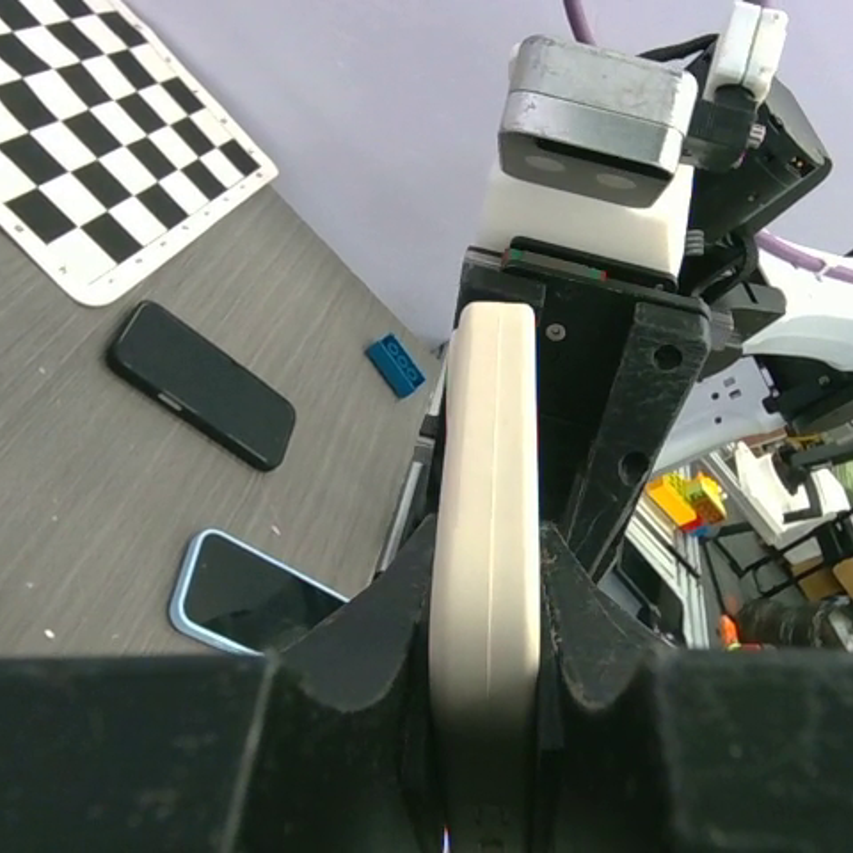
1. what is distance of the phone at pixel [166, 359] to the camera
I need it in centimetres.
56.6
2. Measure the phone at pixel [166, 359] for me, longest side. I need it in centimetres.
15.0
